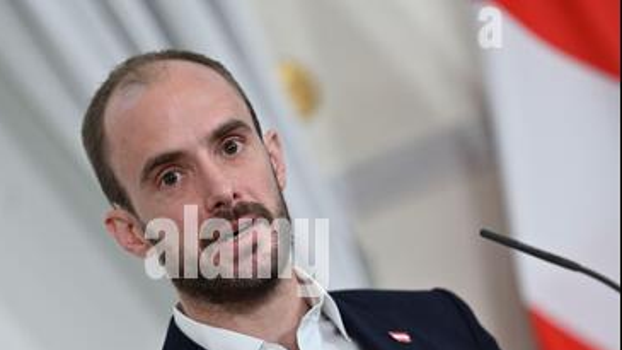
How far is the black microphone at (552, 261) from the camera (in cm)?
345.6
